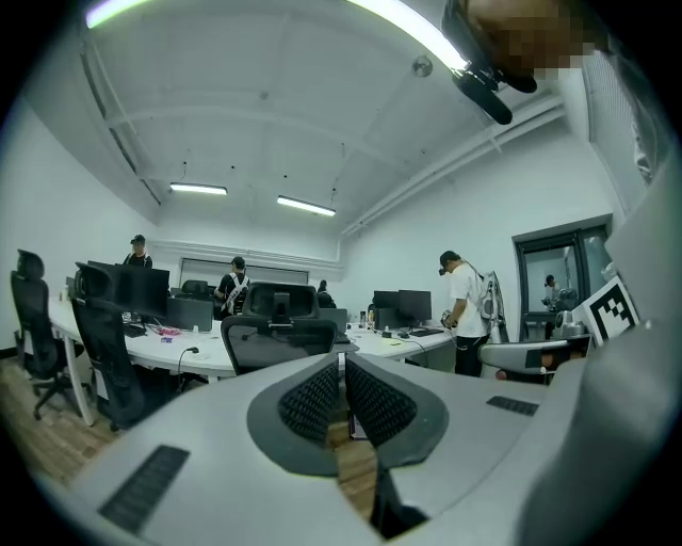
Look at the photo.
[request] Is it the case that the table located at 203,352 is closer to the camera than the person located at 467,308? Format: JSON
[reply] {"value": true}
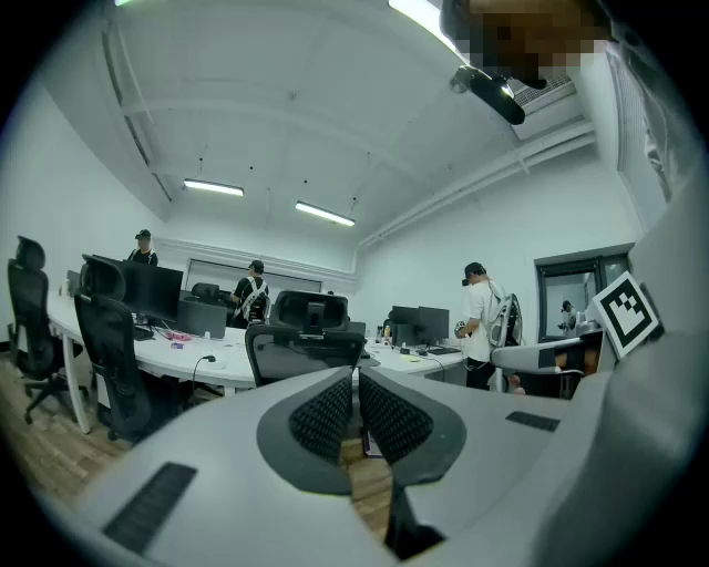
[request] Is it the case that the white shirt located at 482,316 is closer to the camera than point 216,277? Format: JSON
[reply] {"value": true}
